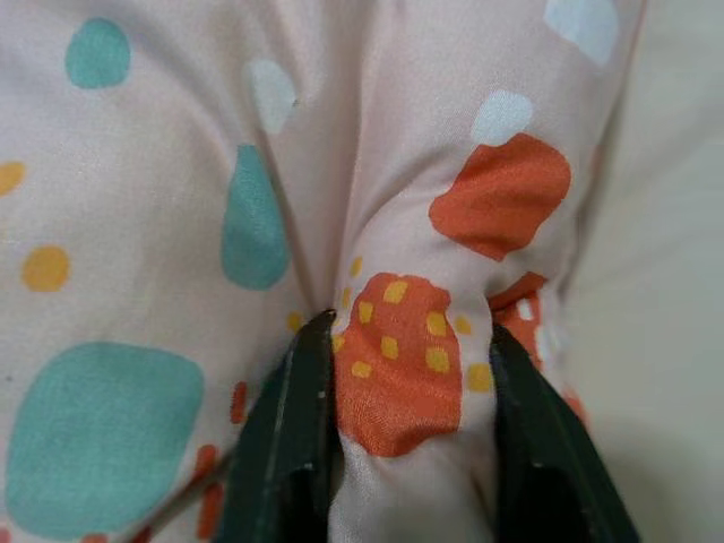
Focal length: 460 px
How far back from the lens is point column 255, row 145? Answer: Roughly 3.5 inches
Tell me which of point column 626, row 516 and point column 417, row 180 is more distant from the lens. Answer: Point column 417, row 180
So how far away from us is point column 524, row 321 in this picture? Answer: Roughly 4.1 inches
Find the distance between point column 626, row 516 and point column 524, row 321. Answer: Roughly 1.8 inches
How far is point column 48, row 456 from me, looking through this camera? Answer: Roughly 2.7 inches
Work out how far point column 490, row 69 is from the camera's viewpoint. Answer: Roughly 3.4 inches
